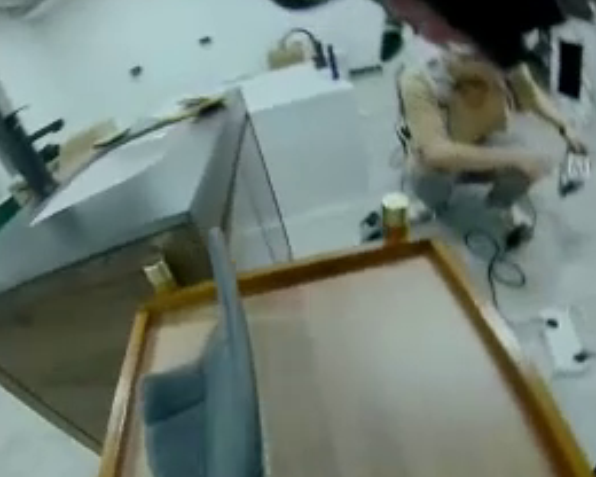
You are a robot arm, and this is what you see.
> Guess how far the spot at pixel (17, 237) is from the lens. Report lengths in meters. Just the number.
0.452
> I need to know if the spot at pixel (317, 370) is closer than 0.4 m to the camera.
yes
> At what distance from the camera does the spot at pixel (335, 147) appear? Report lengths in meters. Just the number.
1.676
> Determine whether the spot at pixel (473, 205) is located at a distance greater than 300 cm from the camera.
no
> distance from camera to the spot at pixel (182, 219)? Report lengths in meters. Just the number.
0.304
